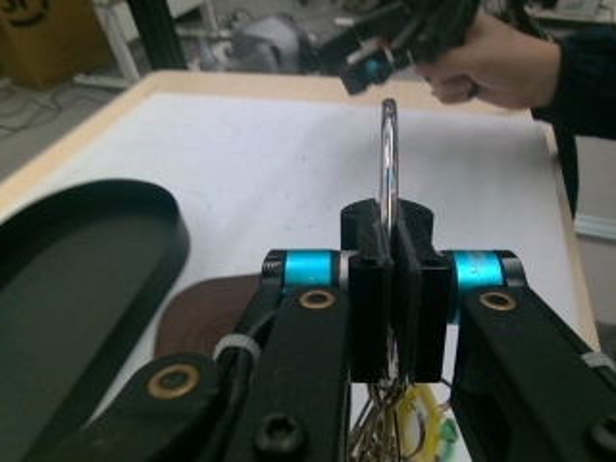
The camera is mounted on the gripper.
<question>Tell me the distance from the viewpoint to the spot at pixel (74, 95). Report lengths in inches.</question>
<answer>84 in</answer>
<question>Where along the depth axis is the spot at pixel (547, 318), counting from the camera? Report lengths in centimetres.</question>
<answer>7 cm</answer>
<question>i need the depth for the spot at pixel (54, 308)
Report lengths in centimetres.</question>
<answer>32 cm</answer>
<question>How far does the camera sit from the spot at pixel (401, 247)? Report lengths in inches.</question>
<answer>4 in</answer>
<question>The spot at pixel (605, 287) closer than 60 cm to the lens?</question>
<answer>no</answer>
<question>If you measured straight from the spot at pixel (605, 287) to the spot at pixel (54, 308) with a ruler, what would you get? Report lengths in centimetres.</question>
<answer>126 cm</answer>
